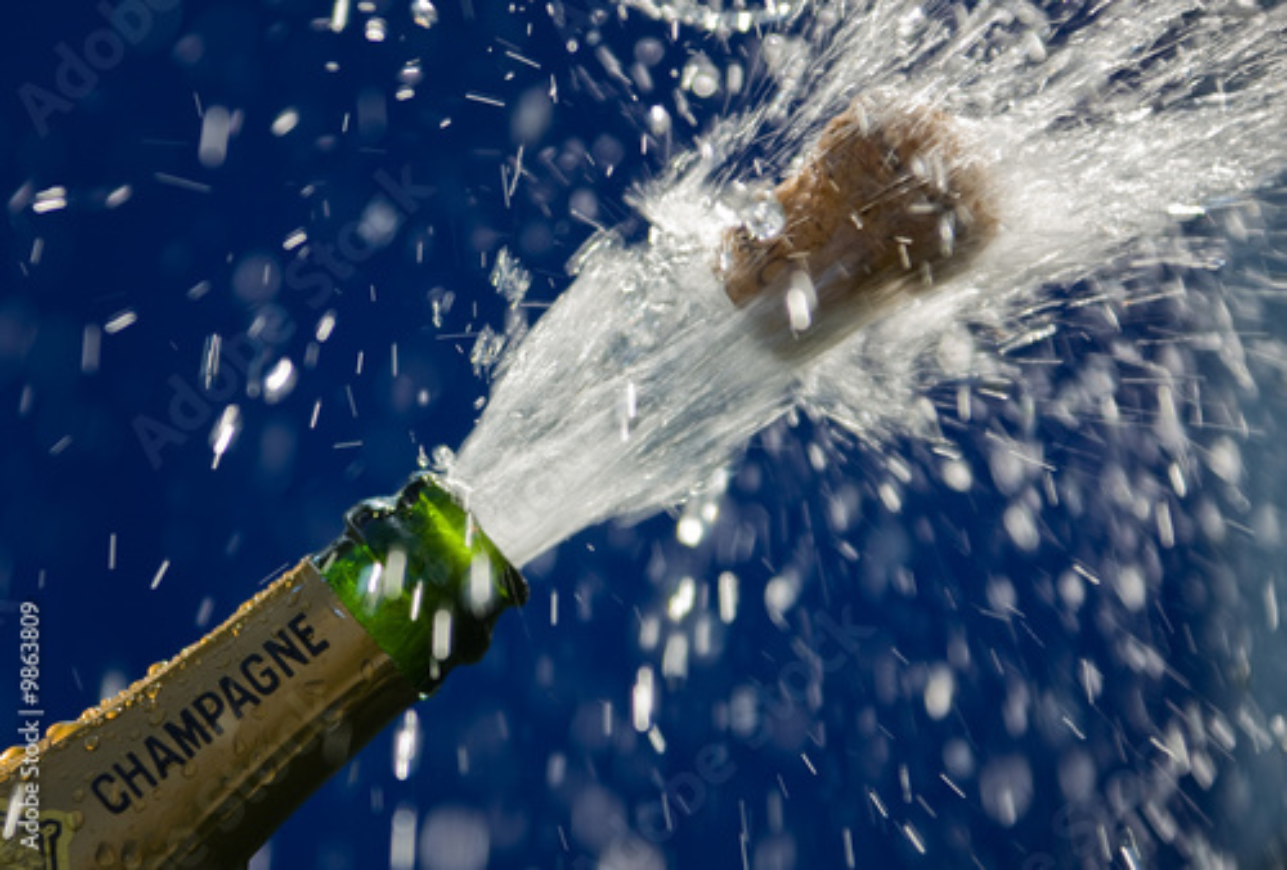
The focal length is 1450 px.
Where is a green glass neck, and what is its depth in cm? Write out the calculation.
Position in the image: (420, 580)
Edges: (364, 503), (477, 657)
Size in pixels = √((477 − 364)² + (657 − 503)²) = 191 px
True size ≈ 3.3 cm
Depth = focal length × true size ÷ size in pixels = 1450 × 3.3 ÷ 191 = 25.1 cm
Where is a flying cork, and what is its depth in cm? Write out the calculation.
Position in the image: (861, 227)
Edges: (755, 317), (961, 145)
Size in pixels = √((961 − 755)² + (317 − 145)²) = 268 px
True size ≈ 4.5 cm
Depth = focal length × true size ÷ size in pixels = 1450 × 4.5 ÷ 268 = 24.3 cm
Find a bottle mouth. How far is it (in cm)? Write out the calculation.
Position in the image: (469, 528)
Edges: (413, 474), (528, 595)
Size in pixels = √((528 − 413)² + (595 − 474)²) = 167 px
True size ≈ 2.9 cm
Depth = focal length × true size ÷ size in pixels = 1450 × 2.9 ÷ 167 = 25.2 cm
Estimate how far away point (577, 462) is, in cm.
27.4
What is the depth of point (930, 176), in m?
0.235
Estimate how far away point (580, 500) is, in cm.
27.4
